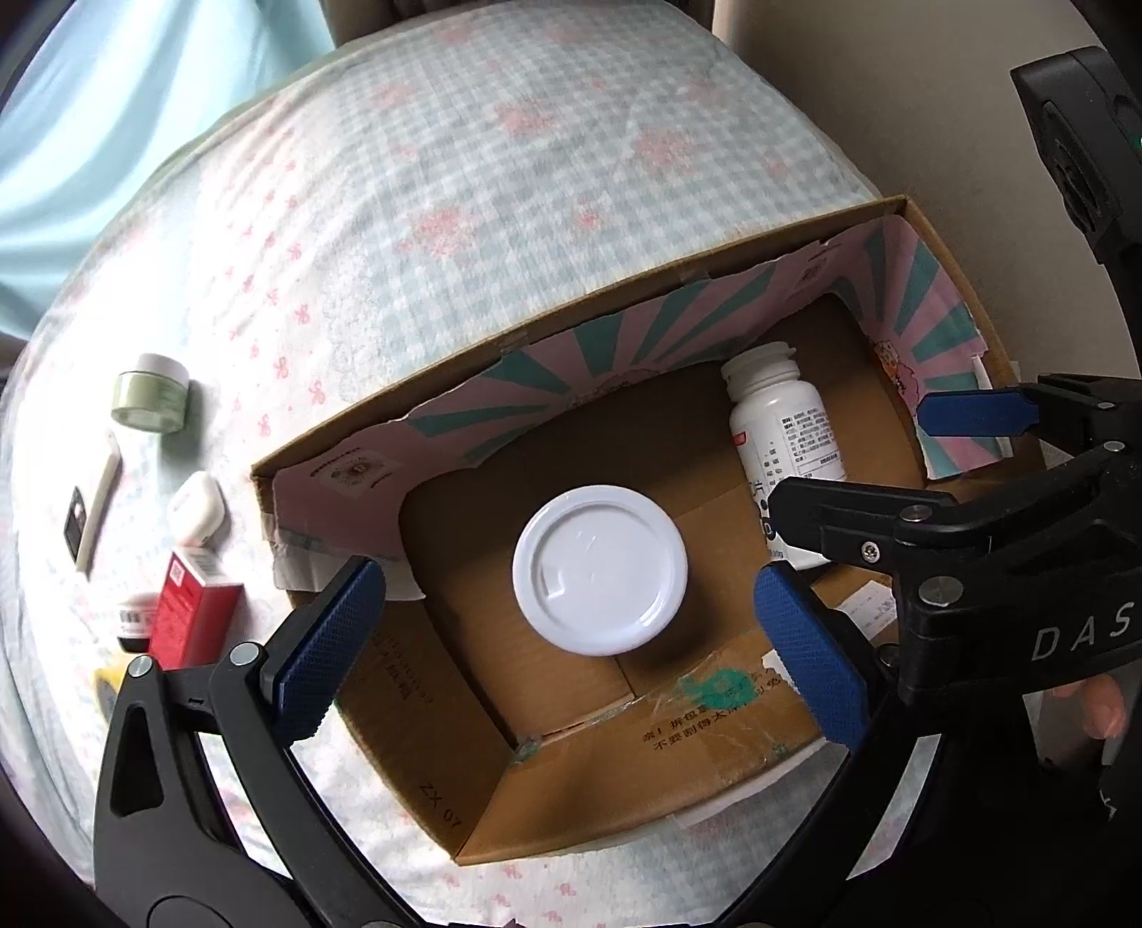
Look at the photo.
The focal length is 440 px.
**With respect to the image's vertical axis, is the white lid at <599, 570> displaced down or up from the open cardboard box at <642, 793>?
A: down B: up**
B

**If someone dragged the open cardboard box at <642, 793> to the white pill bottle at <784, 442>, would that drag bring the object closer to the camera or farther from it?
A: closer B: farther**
B

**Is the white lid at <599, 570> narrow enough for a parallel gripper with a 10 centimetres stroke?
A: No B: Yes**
B

